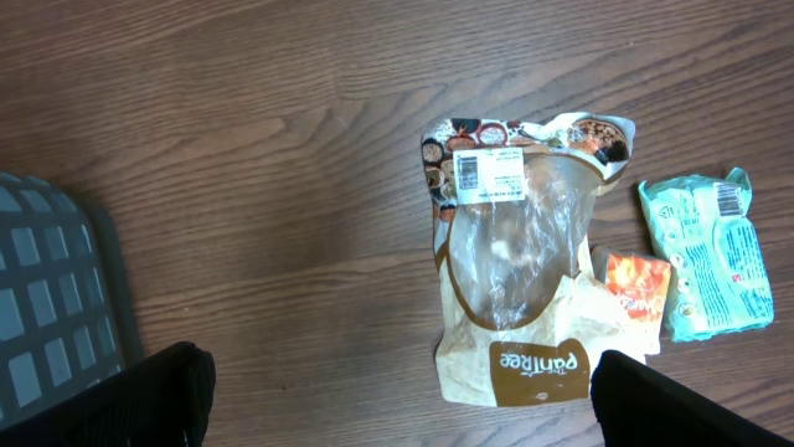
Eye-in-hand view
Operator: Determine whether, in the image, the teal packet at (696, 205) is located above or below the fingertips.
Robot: Above.
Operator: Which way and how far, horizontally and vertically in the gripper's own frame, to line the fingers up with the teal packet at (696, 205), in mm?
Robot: 222 millimetres right, then 46 millimetres down.
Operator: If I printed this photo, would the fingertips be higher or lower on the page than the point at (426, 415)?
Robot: Higher.
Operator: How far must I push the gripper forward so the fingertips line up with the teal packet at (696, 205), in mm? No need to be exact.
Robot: 203 millimetres.
